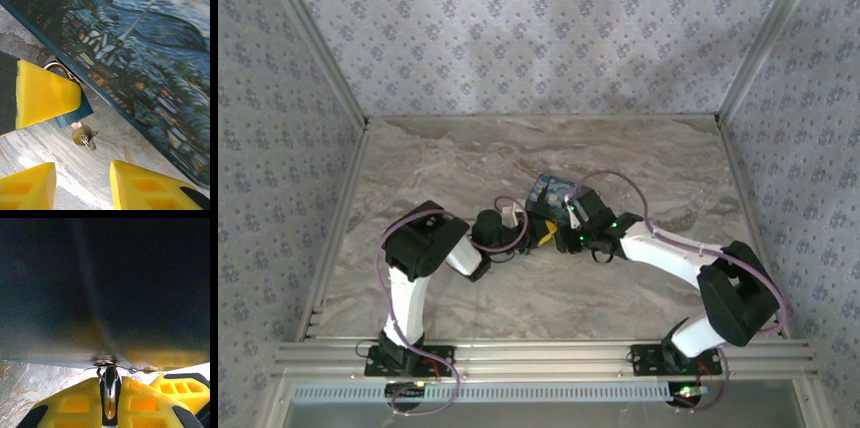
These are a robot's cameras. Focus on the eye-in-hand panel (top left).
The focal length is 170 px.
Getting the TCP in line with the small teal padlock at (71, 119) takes 7 mm to the left and 19 mm up.
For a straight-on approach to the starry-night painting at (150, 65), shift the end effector 29 mm to the right and 56 mm up.
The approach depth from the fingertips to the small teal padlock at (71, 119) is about 23 mm.
